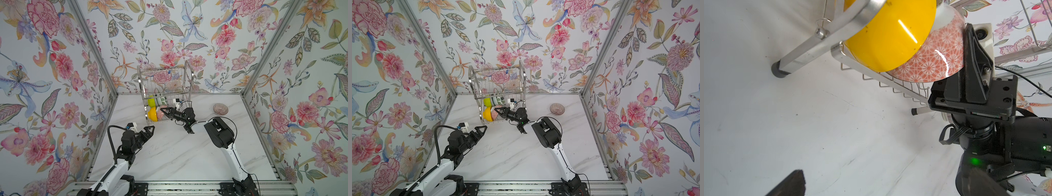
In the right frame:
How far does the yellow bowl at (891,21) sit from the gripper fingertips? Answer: 11 cm
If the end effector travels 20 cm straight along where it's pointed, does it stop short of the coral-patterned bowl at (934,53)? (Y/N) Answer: N
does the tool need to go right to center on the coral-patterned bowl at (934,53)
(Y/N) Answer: Y
